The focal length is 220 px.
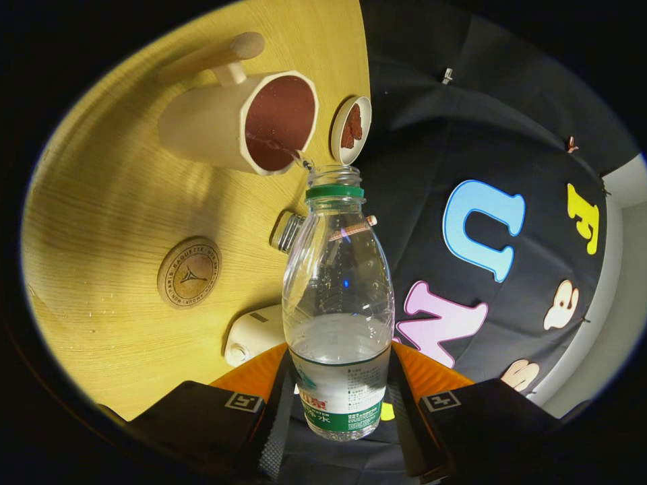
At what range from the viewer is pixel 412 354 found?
106 mm

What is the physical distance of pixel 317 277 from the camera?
0.101 m

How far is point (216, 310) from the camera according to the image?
0.295 metres

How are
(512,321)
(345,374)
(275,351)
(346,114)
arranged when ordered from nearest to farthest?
1. (345,374)
2. (275,351)
3. (346,114)
4. (512,321)

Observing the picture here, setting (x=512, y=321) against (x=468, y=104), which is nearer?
(x=512, y=321)

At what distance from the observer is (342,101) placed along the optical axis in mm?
406

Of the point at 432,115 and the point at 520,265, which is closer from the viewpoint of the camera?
the point at 520,265

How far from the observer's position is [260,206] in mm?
338

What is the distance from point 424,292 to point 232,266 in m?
0.513

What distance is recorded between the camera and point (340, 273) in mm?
99

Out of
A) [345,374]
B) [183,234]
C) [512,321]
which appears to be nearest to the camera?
[345,374]

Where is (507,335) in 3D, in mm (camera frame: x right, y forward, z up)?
(621, 491, -365)

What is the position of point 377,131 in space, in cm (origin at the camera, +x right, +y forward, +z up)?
(18.3, 68.3, 46.3)

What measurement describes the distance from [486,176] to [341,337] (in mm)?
783

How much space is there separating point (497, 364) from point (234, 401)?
0.893 meters

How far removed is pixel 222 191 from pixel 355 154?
1.488 ft

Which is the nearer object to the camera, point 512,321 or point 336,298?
point 336,298

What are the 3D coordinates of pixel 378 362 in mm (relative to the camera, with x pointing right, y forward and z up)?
(27, 97, -72)

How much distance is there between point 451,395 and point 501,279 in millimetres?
688

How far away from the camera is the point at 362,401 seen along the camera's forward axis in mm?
93

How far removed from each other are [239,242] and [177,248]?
0.115 m

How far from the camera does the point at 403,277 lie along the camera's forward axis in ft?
1.938

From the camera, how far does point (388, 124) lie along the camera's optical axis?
679mm
